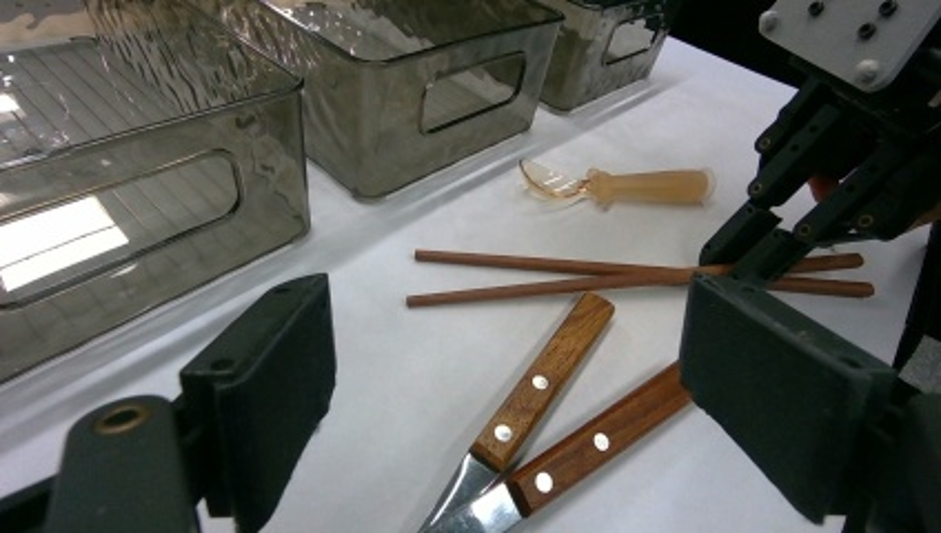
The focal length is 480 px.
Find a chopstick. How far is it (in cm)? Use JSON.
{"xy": [635, 274], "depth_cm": 24.5}
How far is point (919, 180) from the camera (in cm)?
18.2
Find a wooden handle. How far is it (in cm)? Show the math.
Position in the image: (511, 425)
Edges: (529, 370), (558, 390)
Apparent size = √((558 - 529)² + (390 - 370)²) = 35 px
Actual size ≈ 1.3 cm
Distance = focal length · actual size / apparent size = 480 · 1.3 / 35 = 17.8 cm
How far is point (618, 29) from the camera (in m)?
0.34
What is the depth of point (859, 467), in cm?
6.4
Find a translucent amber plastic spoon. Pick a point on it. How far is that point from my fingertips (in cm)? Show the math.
Where the fingertips would meet: at (511, 299), depth ≈ 11.4 cm
Translucent amber plastic spoon: at (669, 185), depth ≈ 29.3 cm
Ahead = object depth - fingertip depth = 29.3 - 11.4 = 17.9 cm
Right of the fingertips ≈ 11.2 cm
Down from the fingertips ≈ -5.7 cm
Distance = √(ahead² + right² + down²) = √(17.9² + 11.2² + (-5.7)²) = 21.9 cm
